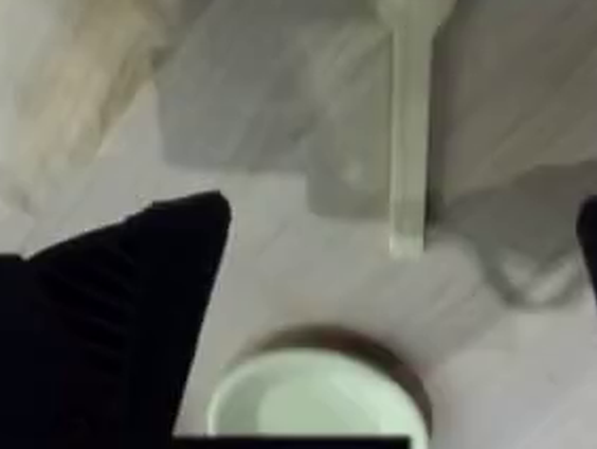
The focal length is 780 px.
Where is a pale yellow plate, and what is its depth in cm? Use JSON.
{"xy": [297, 392], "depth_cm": 27.8}
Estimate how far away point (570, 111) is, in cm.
22.9
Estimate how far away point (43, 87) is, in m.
0.240
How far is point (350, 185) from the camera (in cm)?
24.5
